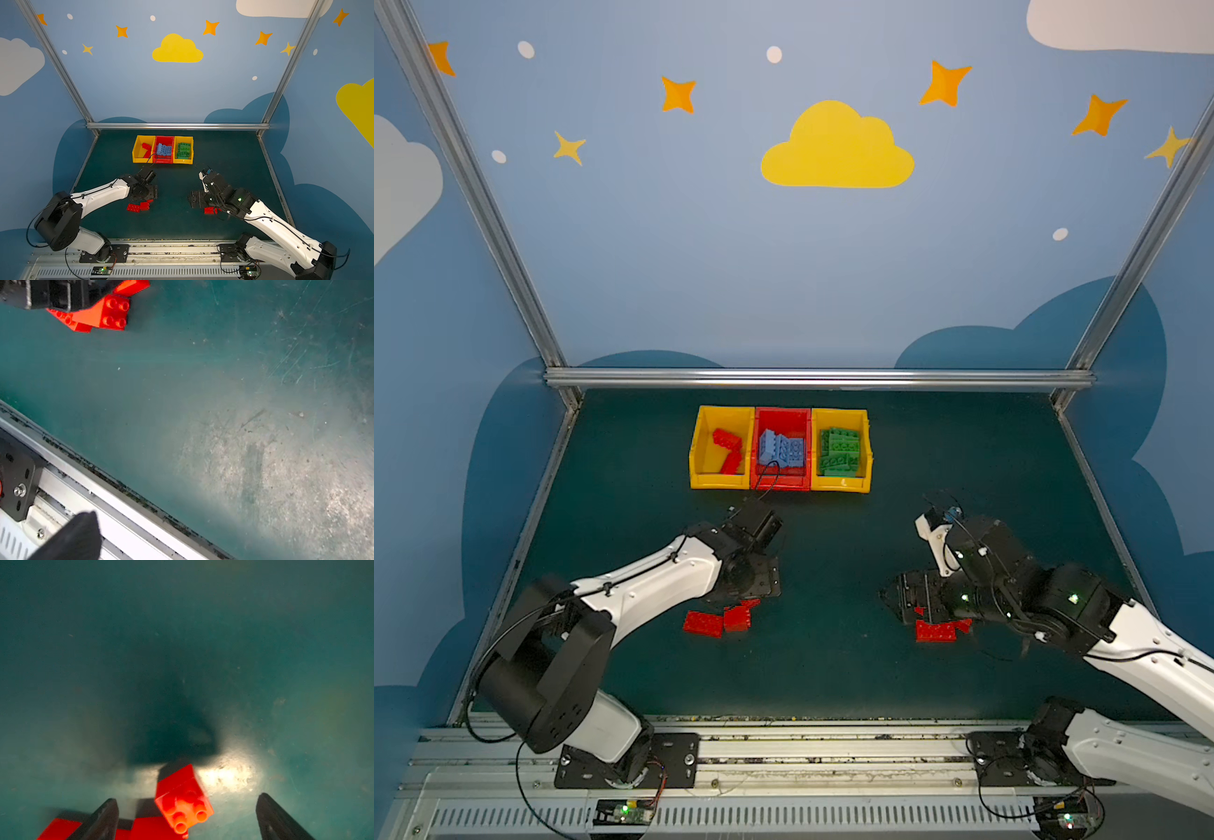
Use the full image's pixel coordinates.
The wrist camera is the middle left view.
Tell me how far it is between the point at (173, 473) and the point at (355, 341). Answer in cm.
19.5 centimeters.
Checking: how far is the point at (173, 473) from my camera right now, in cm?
33.7 centimeters.
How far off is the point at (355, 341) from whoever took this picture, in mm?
232 millimeters.
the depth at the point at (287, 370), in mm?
265 millimeters.
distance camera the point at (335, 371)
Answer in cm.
24.4 centimeters.
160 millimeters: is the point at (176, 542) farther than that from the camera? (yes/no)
Yes.
